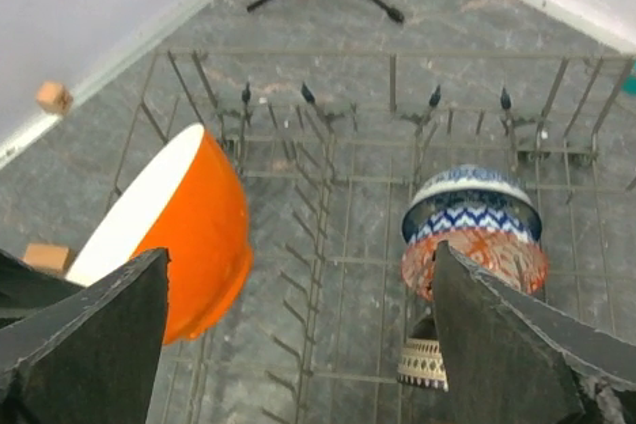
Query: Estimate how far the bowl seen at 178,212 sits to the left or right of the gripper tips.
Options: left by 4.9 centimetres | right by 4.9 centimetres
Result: left by 4.9 centimetres
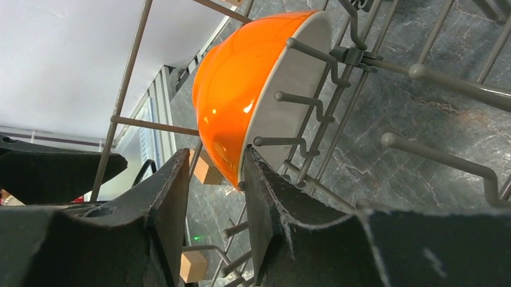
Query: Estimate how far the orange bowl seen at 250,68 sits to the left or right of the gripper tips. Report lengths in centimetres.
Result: right by 1.6 centimetres
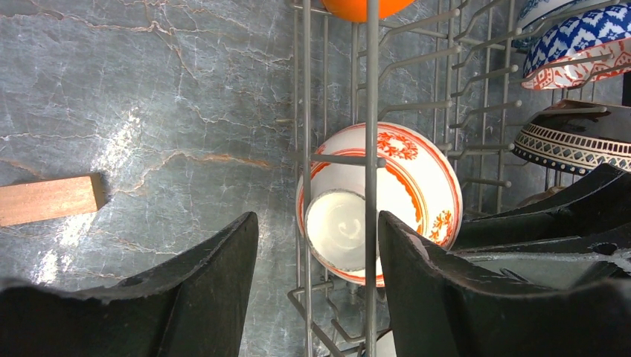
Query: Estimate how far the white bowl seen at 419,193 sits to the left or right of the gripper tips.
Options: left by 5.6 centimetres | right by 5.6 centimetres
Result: right by 5.6 centimetres
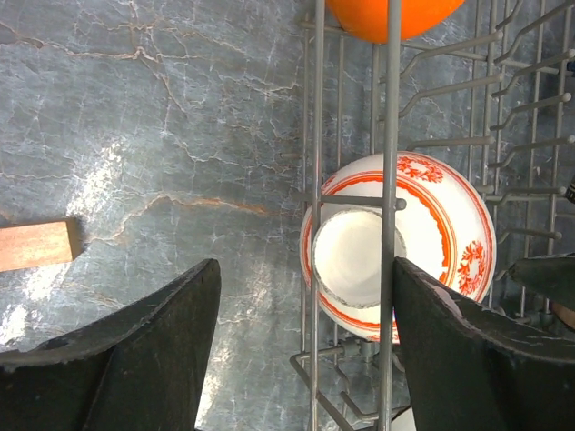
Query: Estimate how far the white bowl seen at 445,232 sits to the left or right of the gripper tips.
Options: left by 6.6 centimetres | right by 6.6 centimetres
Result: right by 6.6 centimetres
